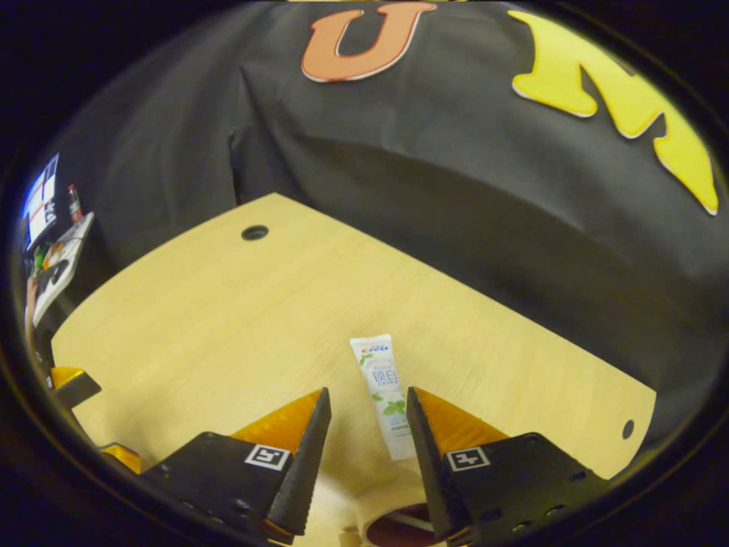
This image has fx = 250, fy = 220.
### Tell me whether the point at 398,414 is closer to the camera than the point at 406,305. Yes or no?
yes

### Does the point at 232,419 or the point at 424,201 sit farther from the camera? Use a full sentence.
Of the point at 232,419 and the point at 424,201, the one with the larger depth is the point at 424,201.

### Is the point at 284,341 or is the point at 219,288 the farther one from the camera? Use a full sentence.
Looking at the point at 284,341 and the point at 219,288, the one further back is the point at 219,288.

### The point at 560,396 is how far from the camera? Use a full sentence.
The photo places the point at 560,396 at a depth of 196mm.

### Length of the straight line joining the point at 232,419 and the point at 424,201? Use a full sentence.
Going straight from the point at 232,419 to the point at 424,201 covers 411mm.

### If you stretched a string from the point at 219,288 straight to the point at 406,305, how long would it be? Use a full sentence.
The straight-line distance between the point at 219,288 and the point at 406,305 is 278mm.

